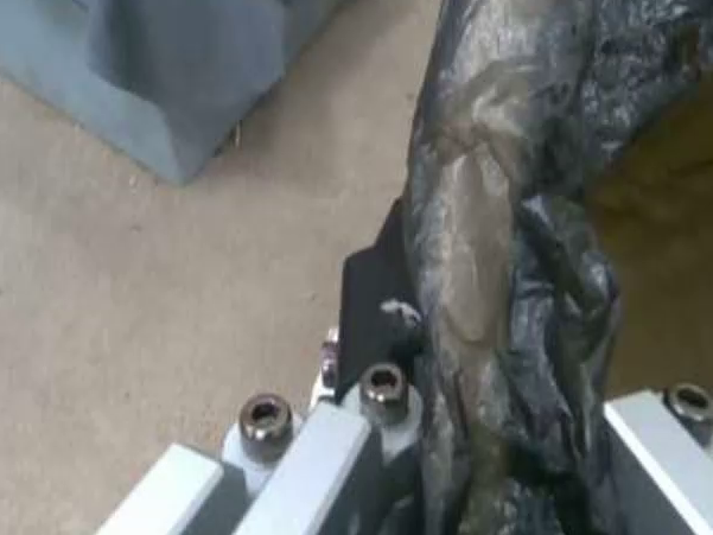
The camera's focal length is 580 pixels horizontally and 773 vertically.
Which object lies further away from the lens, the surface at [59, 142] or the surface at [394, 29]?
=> the surface at [394, 29]
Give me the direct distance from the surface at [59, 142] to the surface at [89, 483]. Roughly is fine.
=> about 32 cm
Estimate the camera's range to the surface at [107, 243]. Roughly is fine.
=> about 60 cm
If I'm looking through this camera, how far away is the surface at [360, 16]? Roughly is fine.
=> about 78 cm
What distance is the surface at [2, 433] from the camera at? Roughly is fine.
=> about 50 cm
